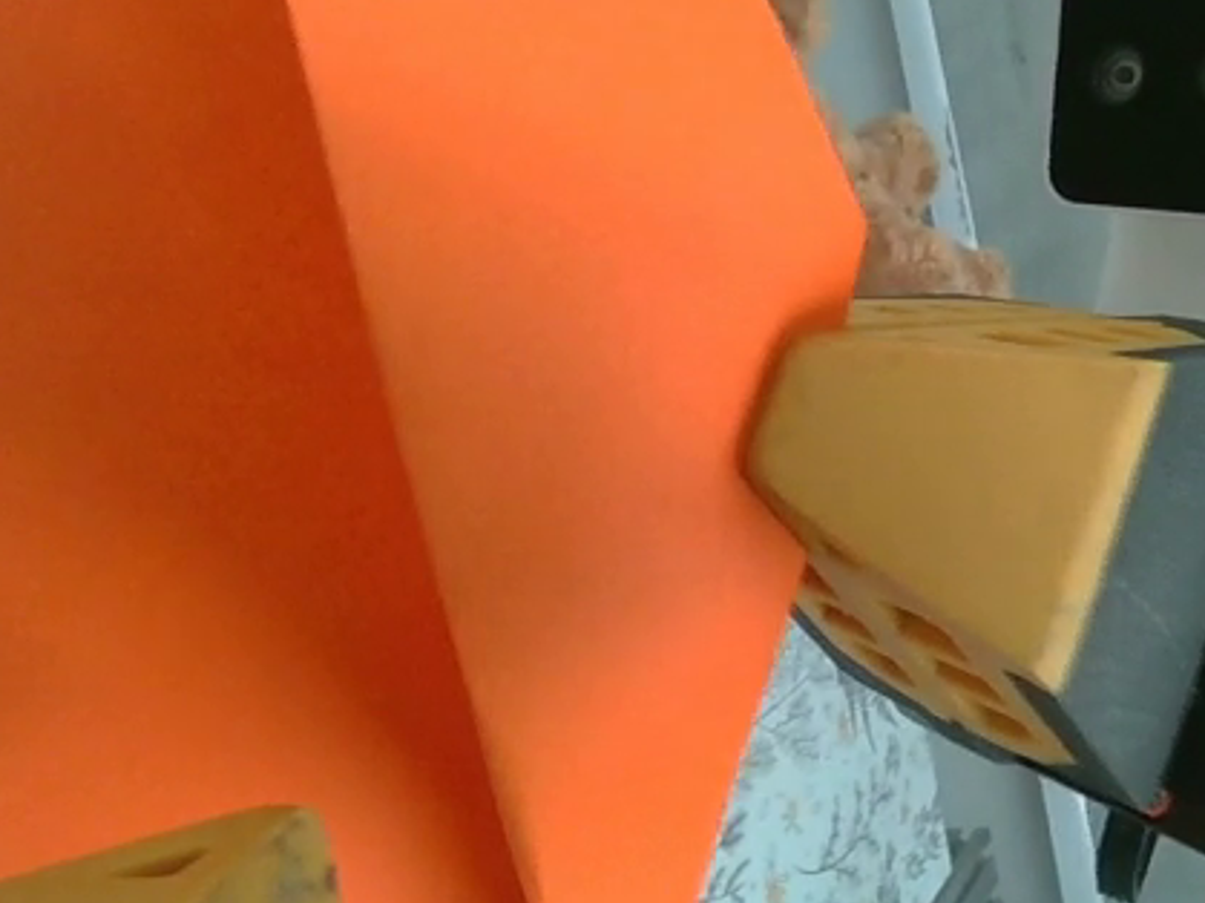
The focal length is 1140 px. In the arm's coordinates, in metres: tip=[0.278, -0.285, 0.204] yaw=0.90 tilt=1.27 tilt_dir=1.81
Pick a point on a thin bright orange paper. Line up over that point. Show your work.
Thin bright orange paper: at (458, 202)
Going straight down, the gripper lands at: (517, 866)
Gap right in the picture: about -0.037 m
Gap up in the picture: about 0.043 m
Picture right, in the arm's axes = (cos(yaw), sin(yaw)) = (cos(0.90), sin(0.90)) = (0.622, 0.783)
Picture up, in the arm's axes = (-sin(yaw), cos(yaw)) = (-0.783, 0.622)
Move = gap right * picture right + gap up * picture up = -0.037 * (0.622, 0.783) + 0.043 * (-0.783, 0.622) = (-0.057, -0.002) m
Goal = tip + move = (0.278, -0.285) + (-0.057, -0.002) = (0.221, -0.287) m
Distance to move = sqrt((-0.057)^2 + (-0.002)^2) = 0.057 m
Lined up to begin with (within 0.02 m)? 0.057 >= 0.02, so no
